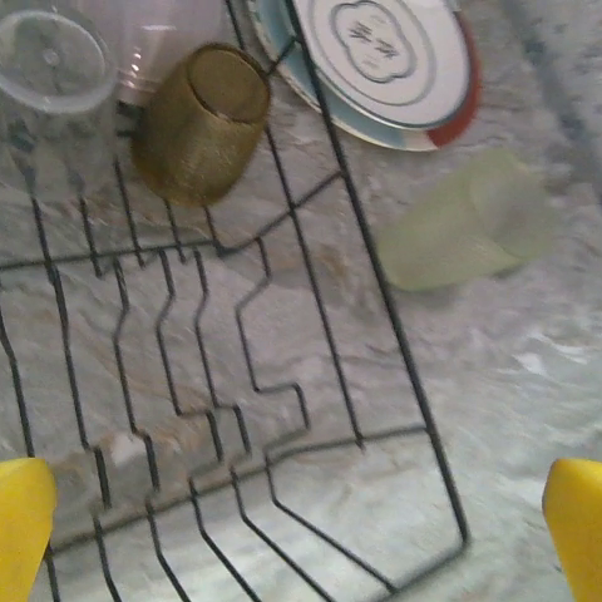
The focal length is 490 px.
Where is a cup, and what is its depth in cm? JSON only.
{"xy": [203, 122], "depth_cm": 25.4}
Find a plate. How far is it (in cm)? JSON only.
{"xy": [279, 31], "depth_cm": 39.6}
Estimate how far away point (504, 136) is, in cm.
53.1
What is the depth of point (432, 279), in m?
0.375
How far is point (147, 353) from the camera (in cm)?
30.7
